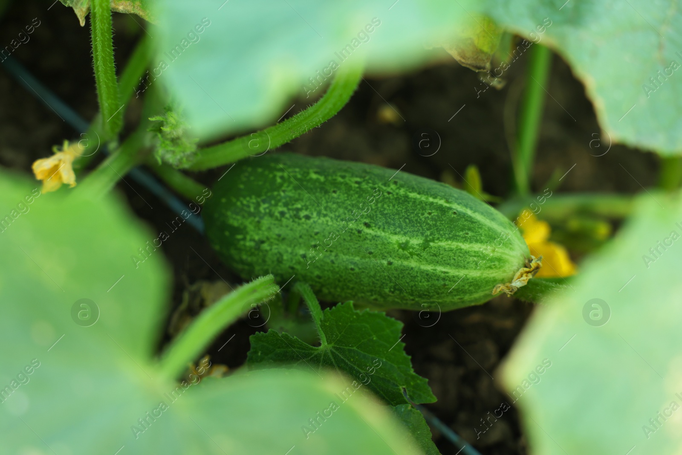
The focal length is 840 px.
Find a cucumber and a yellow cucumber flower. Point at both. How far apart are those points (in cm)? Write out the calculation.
Cucumber: at (362, 233), depth ≈ 30.6 cm
Yellow cucumber flower: at (546, 249), depth ≈ 36.5 cm
Gap across the image ≈ 8.2 cm
Depth gap = 36.5 - 30.6 = 5.9 cm
Straight-line distance = √(gap across the image² + depth gap²) = √(8.2² + 5.9²) = 10.1 cm
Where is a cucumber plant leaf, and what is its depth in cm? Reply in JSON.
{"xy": [349, 352], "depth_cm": 28.7}
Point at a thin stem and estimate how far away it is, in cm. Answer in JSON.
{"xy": [284, 127], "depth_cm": 30.7}
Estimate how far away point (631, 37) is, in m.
0.27
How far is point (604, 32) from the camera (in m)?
0.27
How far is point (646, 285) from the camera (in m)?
0.23
